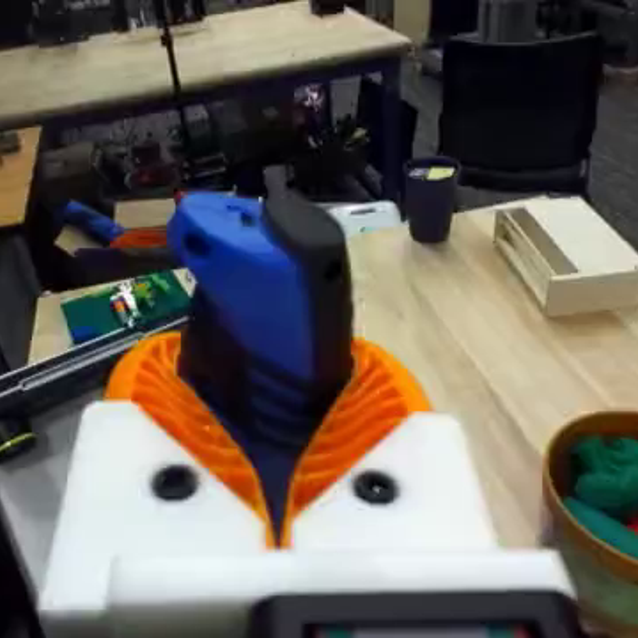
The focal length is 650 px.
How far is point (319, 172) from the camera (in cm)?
288.8
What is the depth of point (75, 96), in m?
2.299
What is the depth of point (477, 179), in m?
2.166
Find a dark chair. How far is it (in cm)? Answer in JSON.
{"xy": [518, 107], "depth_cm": 199.3}
